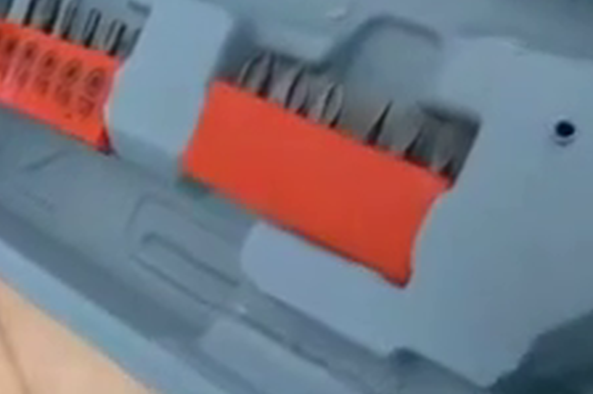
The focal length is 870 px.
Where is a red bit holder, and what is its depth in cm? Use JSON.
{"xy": [41, 75], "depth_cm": 17.5}
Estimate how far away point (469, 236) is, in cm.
12.0
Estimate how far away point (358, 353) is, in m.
0.135
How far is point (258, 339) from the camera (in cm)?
14.4
